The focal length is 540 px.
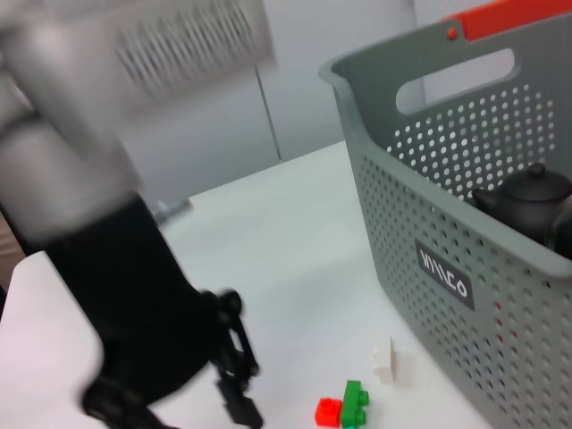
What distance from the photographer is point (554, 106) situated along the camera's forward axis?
466 mm

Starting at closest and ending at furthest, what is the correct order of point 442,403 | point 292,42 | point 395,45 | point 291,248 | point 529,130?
point 442,403
point 395,45
point 529,130
point 291,248
point 292,42

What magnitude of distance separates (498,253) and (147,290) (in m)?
0.167

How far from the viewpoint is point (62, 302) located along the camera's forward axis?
0.575 meters

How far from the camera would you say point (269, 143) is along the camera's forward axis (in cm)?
81.6

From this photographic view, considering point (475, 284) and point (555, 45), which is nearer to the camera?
point (475, 284)

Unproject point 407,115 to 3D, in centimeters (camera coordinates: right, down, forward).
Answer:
(9.4, -8.2, 43.8)

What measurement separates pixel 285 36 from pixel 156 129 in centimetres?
22.2

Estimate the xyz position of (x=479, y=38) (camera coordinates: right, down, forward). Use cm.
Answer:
(14.7, -14.0, 42.9)

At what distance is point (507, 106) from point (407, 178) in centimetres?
22.5

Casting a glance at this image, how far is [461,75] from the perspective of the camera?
0.743 m

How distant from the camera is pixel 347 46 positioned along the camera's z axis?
77.0 cm

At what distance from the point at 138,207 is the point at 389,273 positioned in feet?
0.672

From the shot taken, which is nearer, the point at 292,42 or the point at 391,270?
the point at 391,270

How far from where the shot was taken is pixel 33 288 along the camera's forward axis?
619 millimetres

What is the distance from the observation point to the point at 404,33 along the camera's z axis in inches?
16.20

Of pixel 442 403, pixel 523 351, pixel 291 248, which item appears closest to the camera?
pixel 523 351

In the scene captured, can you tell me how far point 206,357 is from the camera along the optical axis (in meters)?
0.298

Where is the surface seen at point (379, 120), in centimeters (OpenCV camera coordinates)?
(6.9, -7.7, 42.8)

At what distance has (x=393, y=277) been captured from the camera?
393mm

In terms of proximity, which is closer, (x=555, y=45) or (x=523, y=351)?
(x=523, y=351)

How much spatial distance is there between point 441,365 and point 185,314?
0.176 meters

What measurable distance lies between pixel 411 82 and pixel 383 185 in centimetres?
50.4
